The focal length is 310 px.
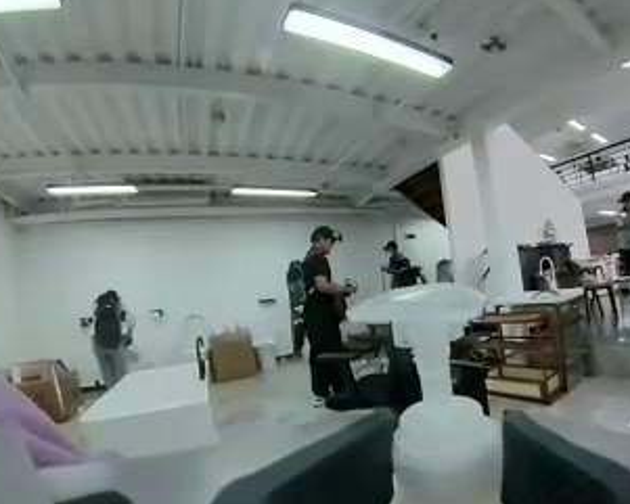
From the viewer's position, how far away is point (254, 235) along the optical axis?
5.573m

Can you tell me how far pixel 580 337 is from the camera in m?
1.940

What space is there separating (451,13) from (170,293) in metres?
5.030

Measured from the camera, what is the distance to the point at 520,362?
233.6cm

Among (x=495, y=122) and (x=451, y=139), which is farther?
(x=451, y=139)

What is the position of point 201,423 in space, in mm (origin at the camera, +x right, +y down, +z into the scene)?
(-695, 940, 1768)

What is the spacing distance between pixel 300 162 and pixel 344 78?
193.5cm

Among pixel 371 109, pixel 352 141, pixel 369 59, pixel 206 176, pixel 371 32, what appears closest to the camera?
pixel 371 32

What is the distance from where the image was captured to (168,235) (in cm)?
517.7

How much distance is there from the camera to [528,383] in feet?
6.238

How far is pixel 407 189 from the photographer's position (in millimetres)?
5108

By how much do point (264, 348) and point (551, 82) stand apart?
5.190 m

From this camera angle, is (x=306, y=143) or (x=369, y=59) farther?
(x=306, y=143)

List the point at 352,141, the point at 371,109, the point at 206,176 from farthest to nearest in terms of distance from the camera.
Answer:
the point at 206,176, the point at 352,141, the point at 371,109

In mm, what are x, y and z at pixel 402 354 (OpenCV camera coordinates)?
(409, 512, 1483)

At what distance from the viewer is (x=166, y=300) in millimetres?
5035

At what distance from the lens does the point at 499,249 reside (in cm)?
273.6

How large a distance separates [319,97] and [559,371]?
3.186 metres

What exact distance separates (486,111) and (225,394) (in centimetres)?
454.6

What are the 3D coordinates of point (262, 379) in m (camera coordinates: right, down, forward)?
(-0.814, 1.786, 4.573)

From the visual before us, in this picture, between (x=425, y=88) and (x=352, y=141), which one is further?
(x=352, y=141)

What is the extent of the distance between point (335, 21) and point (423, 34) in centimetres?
86.7

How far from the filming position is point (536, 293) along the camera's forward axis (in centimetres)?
235.6
